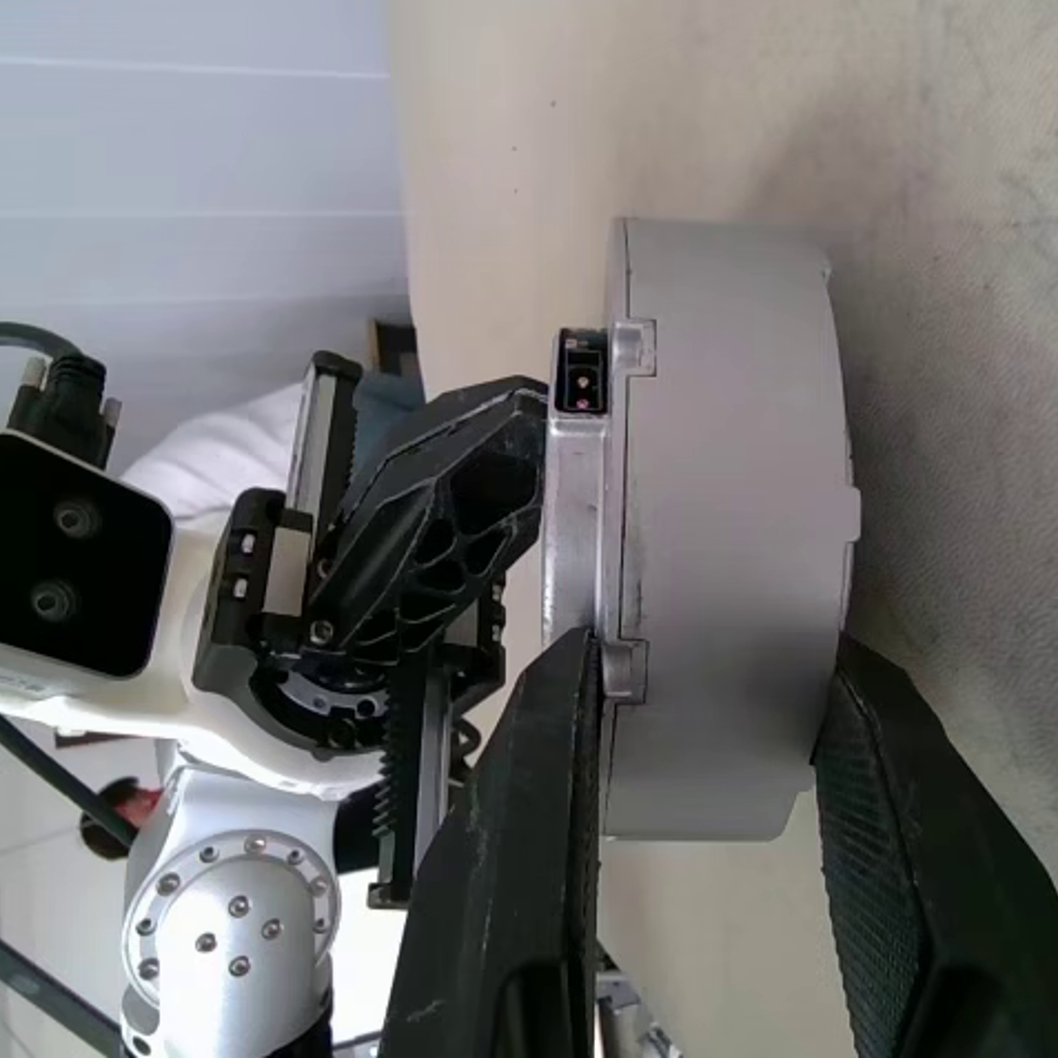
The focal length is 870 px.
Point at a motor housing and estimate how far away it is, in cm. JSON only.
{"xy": [726, 529], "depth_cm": 8.4}
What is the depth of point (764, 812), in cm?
9.8
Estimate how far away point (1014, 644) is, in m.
0.096
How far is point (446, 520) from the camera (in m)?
0.132
